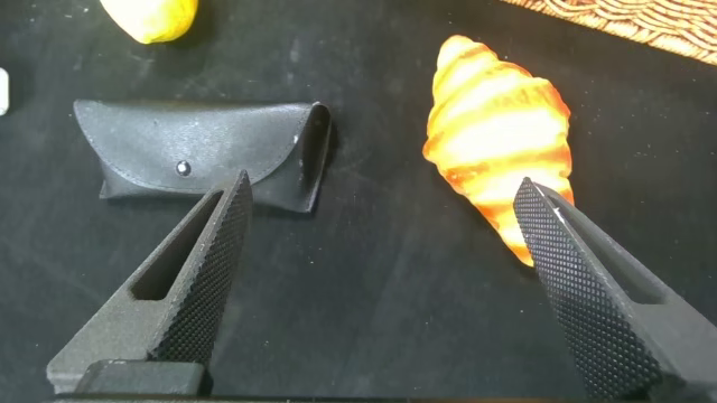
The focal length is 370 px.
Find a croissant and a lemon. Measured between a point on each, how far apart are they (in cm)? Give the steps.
Croissant: at (496, 143), depth ≈ 19.6 cm
Lemon: at (155, 20), depth ≈ 25.1 cm
Difference in the image plane ≈ 23.6 cm
Depth difference = 25.1 − 19.6 = 5.5 cm
Straight-line distance = √(difference in the image plane² + depth difference²) = √(23.6² + 5.5²) = 24.2 cm
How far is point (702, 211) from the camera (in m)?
0.218
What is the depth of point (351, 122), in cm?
25.7
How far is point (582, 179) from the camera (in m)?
0.230
